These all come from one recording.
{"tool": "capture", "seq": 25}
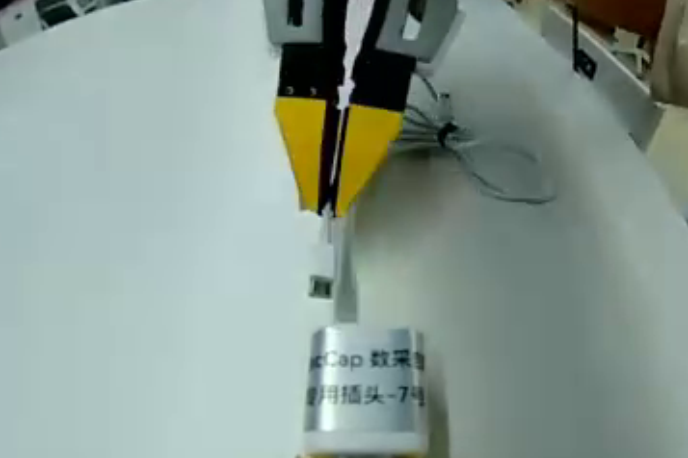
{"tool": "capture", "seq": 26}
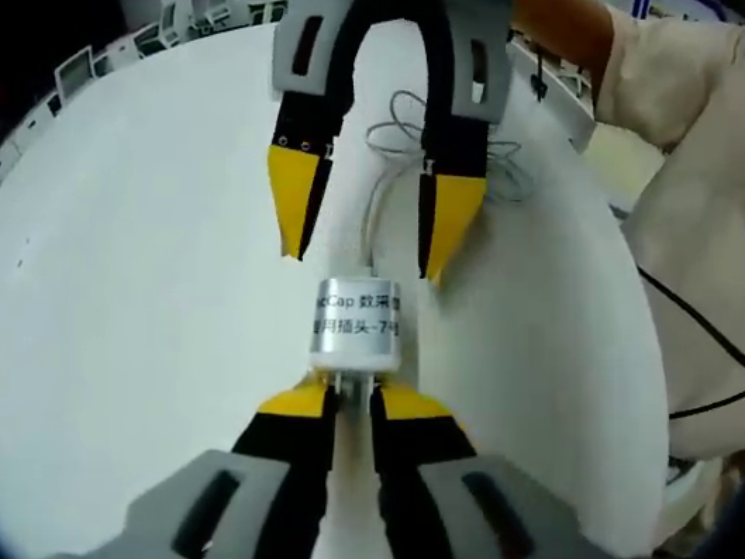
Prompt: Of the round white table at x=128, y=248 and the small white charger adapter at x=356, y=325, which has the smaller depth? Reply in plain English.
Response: Weighing the round white table at x=128, y=248 against the small white charger adapter at x=356, y=325 for camera distance, the nearer is the small white charger adapter.

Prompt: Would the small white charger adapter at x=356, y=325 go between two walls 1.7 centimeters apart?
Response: No.

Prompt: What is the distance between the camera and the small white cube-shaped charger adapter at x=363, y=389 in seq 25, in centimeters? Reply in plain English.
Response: The range from the camera to the small white cube-shaped charger adapter at x=363, y=389 in seq 25 is 10.6 centimeters.

